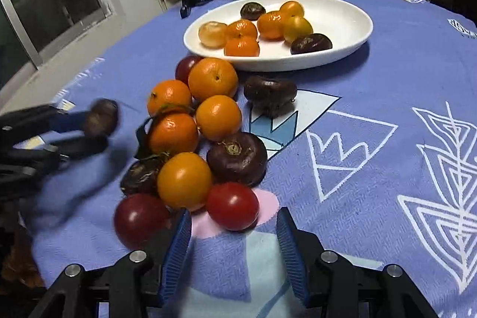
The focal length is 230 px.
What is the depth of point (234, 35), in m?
0.246
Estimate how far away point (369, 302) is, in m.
0.062
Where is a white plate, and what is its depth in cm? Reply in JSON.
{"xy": [345, 23], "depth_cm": 26.4}
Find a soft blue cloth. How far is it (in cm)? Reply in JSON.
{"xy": [411, 169], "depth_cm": 13.3}
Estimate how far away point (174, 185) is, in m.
0.136
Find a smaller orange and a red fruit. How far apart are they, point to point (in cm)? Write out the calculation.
Smaller orange: at (217, 114), depth ≈ 16.9 cm
Red fruit: at (232, 204), depth ≈ 12.4 cm
Gap across the image ≈ 5.9 cm
Depth gap = 16.9 − 12.4 = 4.5 cm
Distance = √(gap across the image² + depth gap²) = √(5.9² + 4.5²) = 7.4 cm
